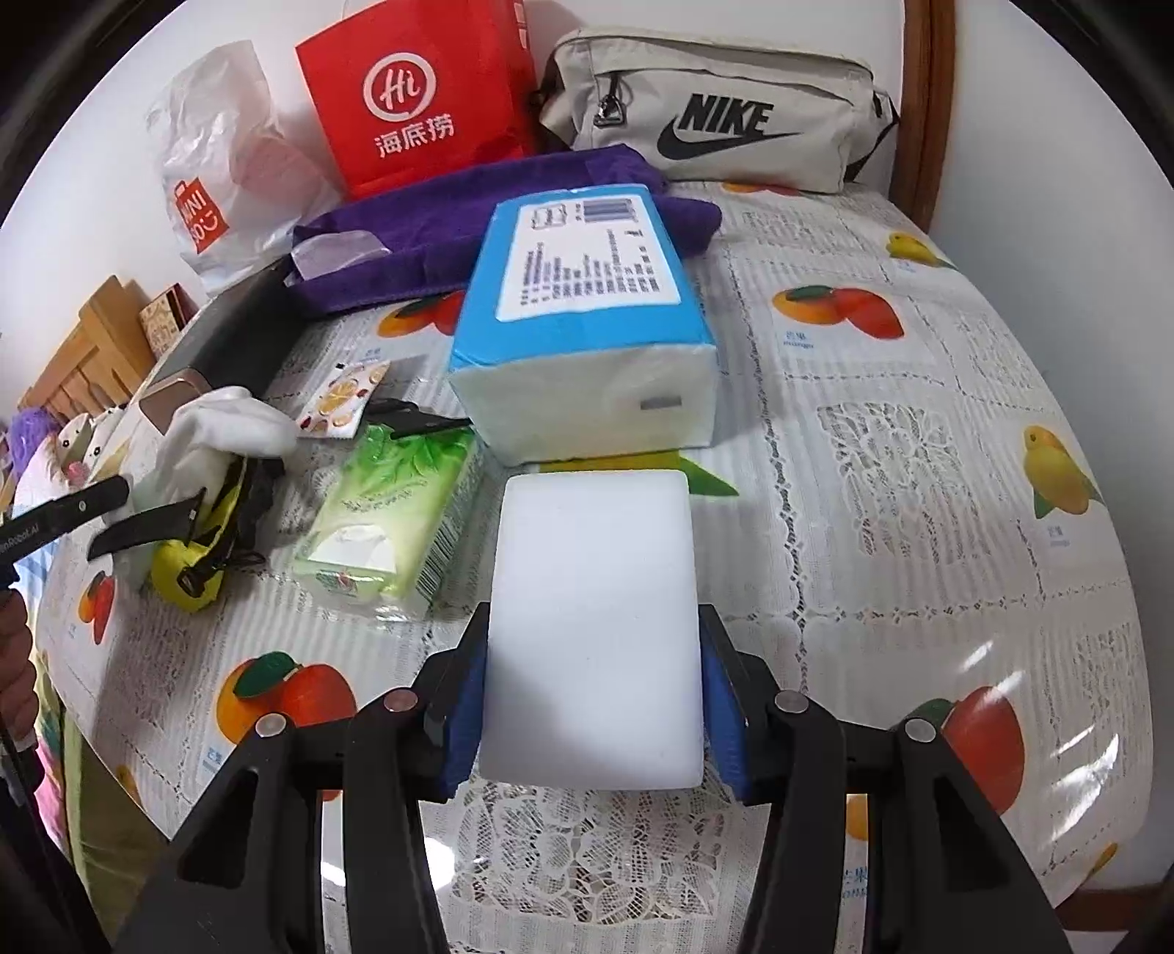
Prompt: Tell me the width of the white foam block in the real world. Reply in plain English.
Response: To fit around the white foam block, the fingers should spread 0.049 m.

Prompt: What's the range from the camera to the blue tissue pack seen at [585, 349]? Reply in plain English.
Response: In camera coordinates, the blue tissue pack seen at [585, 349] has a depth of 0.133 m.

